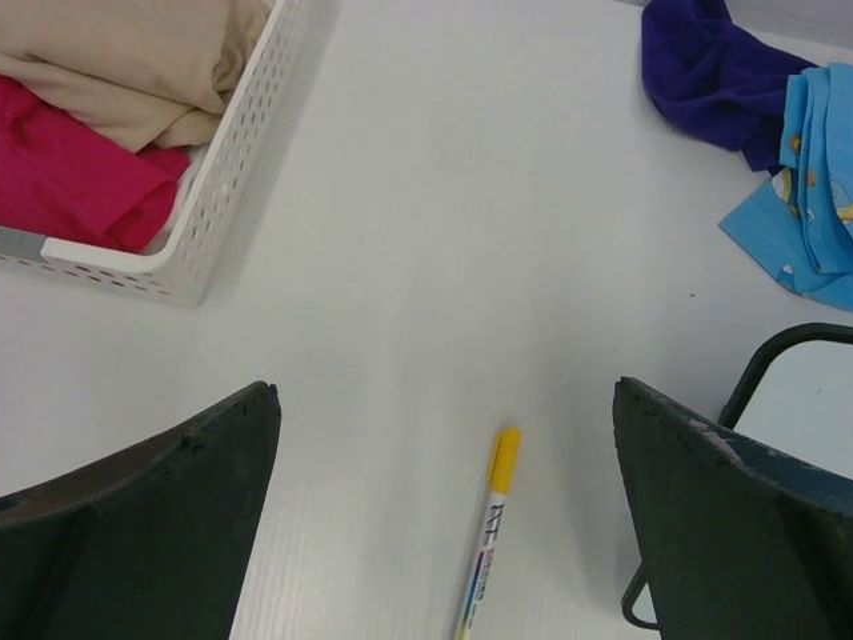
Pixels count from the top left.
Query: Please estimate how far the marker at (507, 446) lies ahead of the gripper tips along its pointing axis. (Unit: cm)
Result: 9.2 cm
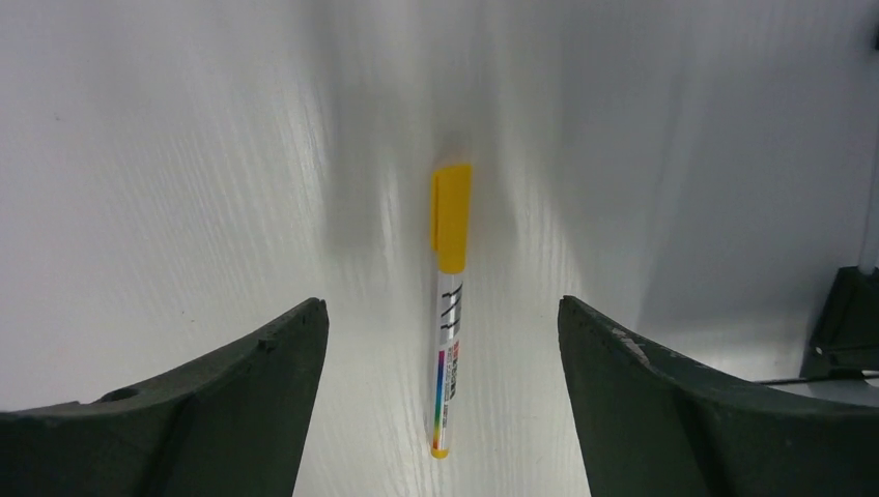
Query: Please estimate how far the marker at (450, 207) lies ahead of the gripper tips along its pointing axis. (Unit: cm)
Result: 3.5 cm
